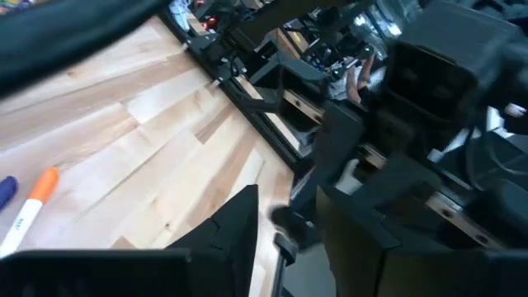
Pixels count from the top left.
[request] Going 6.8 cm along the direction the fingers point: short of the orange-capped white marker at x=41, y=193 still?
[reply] Yes.
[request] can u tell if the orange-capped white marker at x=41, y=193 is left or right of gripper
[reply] Left.
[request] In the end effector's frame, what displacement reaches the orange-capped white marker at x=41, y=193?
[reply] 21.4 cm to the left; 6.3 cm down; 11.5 cm forward.
